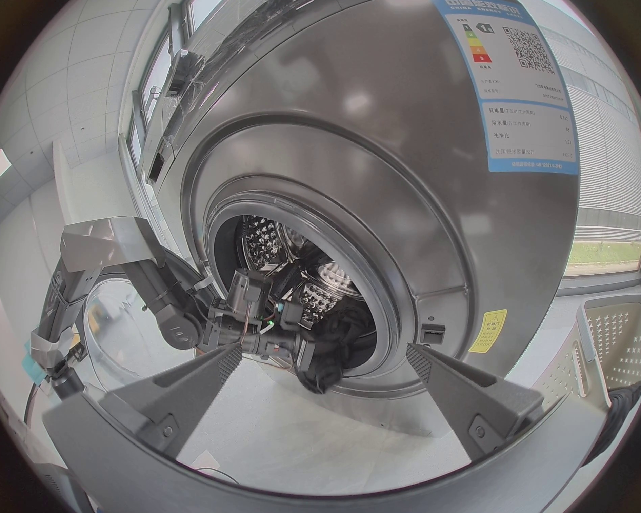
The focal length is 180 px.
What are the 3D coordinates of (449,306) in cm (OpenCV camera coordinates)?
(10.1, 3.9, 11.7)

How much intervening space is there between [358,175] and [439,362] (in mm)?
113

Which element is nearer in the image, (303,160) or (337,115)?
(337,115)

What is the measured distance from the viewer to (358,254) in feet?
0.438

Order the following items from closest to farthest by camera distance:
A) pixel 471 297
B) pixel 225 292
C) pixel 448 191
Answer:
pixel 448 191
pixel 471 297
pixel 225 292

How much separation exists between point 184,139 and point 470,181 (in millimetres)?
272

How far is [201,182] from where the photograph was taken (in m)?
0.189

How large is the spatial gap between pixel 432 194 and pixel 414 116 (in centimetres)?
4.4

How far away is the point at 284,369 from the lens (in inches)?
15.19

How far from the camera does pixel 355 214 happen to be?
12.2 cm

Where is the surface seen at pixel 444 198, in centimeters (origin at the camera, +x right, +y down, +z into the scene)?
(7.0, -3.3, 8.4)

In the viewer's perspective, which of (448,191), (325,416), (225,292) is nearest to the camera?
(448,191)

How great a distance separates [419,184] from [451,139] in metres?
0.030

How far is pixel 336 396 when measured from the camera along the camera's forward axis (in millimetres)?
331

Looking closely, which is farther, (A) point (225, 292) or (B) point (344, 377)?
(A) point (225, 292)

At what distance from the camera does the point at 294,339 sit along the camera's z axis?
24.6cm

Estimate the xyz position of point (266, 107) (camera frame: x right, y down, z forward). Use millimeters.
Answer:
(-38, -107, 99)

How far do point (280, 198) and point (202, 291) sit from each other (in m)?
0.296

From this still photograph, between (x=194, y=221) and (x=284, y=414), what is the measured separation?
63.8 centimetres

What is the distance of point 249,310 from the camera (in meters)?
0.218

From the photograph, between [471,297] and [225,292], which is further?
[225,292]

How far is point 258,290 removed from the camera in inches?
8.65

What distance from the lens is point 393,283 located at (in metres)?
0.136
